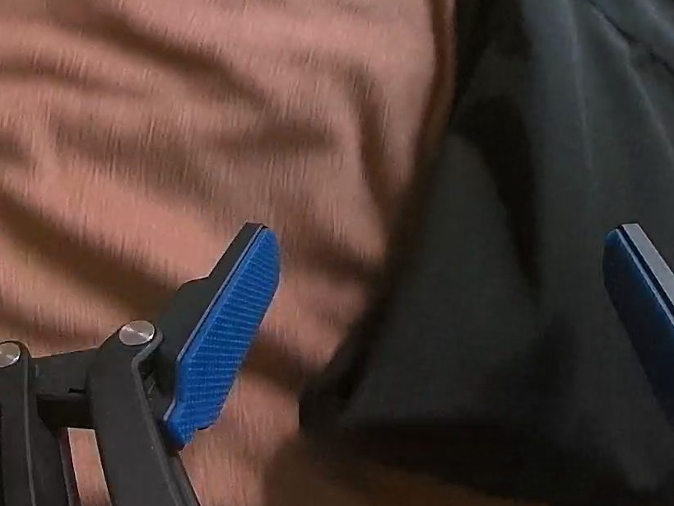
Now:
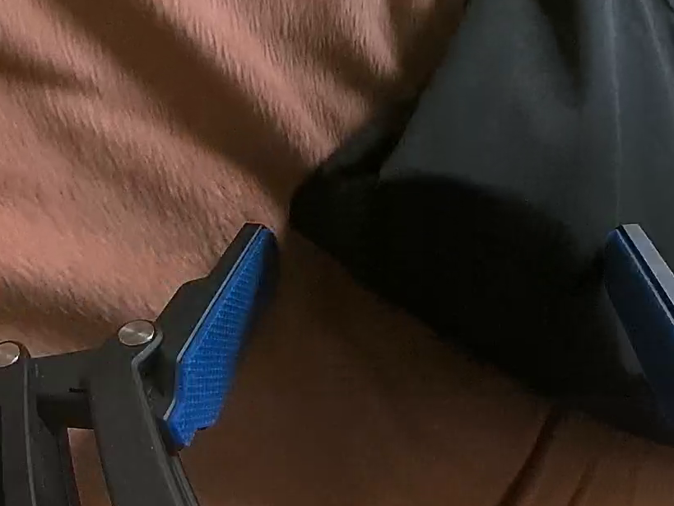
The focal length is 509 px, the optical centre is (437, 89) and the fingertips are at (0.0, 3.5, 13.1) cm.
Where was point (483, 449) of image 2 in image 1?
out of view
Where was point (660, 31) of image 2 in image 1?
[666, 111]
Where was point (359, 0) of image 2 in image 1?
[334, 194]
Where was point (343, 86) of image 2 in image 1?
[336, 283]
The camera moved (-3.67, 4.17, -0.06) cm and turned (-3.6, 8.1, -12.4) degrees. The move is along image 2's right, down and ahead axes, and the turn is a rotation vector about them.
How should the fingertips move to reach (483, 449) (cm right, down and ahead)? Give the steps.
Same point in image 1: out of view, so can't triangulate
Estimated depth ≈ 13.8 cm
Right of the camera ≈ 1.5 cm
Down from the camera ≈ 12.0 cm
From the fingertips = (right, down, depth) - fingertips = (1.5, 12.0, 13.8) - (0.0, 3.5, 13.1) = (1.5, 8.5, 0.7) cm
Between the fingers? no
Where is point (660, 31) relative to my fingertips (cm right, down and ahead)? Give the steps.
Same point in image 1: (666, 111)
Lens distortion: too large to triangulate
Estimated depth ≈ 22.2 cm
Right of the camera ≈ 10.5 cm
Down from the camera ≈ -2.7 cm
From the fingertips = (right, down, depth) - fingertips = (10.5, -2.7, 22.2) - (0.0, 3.5, 13.1) = (10.5, -6.2, 9.1) cm
Between the fingers? no
